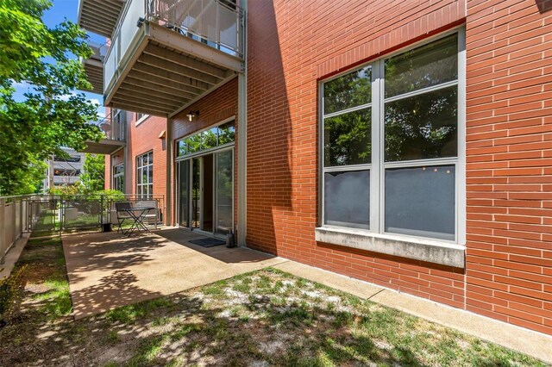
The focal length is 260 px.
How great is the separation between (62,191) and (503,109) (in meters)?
24.0

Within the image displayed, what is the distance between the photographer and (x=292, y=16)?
204 inches

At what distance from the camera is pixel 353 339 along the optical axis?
2.50m

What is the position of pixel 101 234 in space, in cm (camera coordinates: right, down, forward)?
(-550, 162, 830)

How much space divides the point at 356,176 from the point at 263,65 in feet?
11.1

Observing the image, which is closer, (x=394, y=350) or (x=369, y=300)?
(x=394, y=350)

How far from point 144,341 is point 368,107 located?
4110 millimetres

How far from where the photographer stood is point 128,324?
9.23 feet

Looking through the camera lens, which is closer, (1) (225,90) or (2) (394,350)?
(2) (394,350)

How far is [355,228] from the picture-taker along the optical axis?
421 centimetres

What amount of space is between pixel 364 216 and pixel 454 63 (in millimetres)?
2330

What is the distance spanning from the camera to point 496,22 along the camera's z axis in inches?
113

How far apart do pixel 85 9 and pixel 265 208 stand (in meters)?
12.1

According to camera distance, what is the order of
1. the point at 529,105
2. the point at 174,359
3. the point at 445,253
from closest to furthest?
the point at 174,359 < the point at 529,105 < the point at 445,253

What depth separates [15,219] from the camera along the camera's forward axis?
6.79 m

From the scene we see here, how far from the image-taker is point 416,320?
2877 millimetres

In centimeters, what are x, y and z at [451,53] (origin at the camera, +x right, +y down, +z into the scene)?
(220, -163, 331)

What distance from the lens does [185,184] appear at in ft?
31.0

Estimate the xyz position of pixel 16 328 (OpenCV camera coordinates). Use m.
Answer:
(-2.69, 1.51, 2.74)

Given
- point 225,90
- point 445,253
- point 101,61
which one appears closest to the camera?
point 445,253

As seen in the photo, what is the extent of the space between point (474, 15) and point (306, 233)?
3788 mm

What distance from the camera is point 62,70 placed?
8.15m

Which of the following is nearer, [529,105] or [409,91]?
[529,105]
